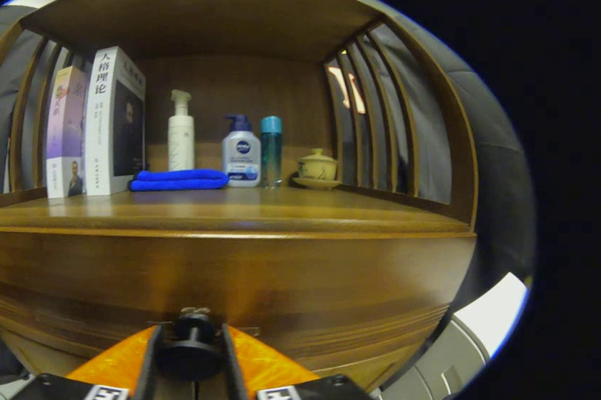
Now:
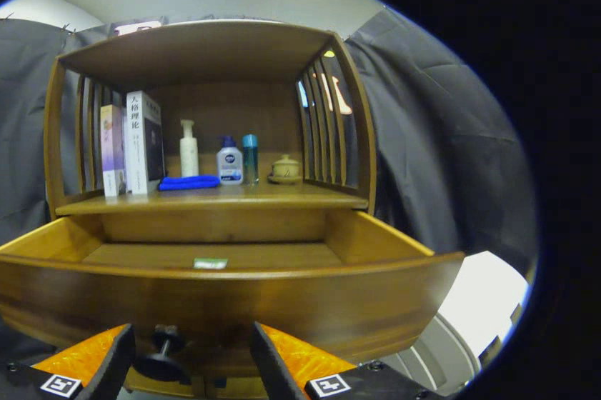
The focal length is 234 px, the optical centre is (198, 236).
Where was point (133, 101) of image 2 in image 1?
[104, 58]
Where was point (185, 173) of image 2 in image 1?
[174, 166]
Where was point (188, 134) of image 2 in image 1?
[181, 111]
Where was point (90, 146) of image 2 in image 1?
[36, 126]
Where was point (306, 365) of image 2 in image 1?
on the gripper
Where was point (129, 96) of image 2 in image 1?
[99, 53]
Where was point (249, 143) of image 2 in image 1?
[271, 127]
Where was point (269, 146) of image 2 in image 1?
[290, 138]
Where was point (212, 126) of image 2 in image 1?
[214, 110]
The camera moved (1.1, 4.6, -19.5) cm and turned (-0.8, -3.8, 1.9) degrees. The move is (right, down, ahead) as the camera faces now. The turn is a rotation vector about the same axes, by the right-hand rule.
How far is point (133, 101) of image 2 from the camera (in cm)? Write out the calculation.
Same point in image 1: (104, 58)
Lens distortion: too large to triangulate
Estimated depth ~ 41.3 cm
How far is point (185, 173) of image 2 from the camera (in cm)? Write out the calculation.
Same point in image 1: (174, 166)
Lens distortion: too large to triangulate
Estimated depth ~ 55.8 cm
